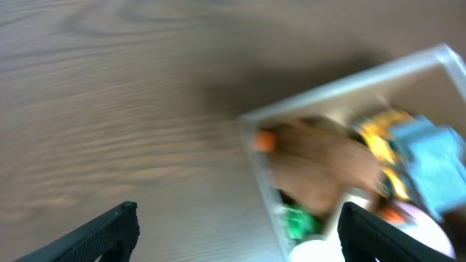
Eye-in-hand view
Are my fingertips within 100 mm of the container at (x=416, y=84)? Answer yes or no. No.
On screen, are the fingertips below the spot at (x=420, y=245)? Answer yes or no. No.
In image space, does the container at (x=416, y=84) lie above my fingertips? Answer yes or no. Yes.
